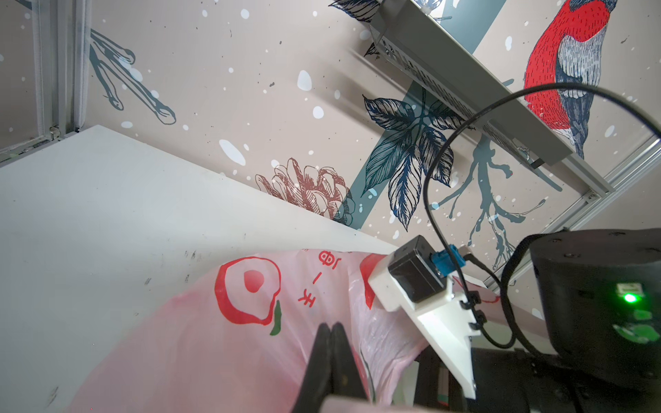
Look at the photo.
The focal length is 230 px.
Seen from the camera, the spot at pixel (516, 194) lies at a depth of 26.3 in.
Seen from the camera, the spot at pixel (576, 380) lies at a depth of 5.4 in.
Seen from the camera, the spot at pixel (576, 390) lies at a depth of 5.3 in.
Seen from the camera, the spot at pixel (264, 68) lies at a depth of 17.1 in.
